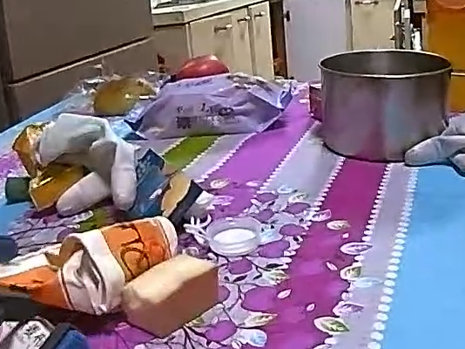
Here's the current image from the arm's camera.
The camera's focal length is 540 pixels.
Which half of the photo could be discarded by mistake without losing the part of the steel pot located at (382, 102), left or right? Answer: Left.
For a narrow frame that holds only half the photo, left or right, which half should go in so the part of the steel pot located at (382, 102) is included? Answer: Right.
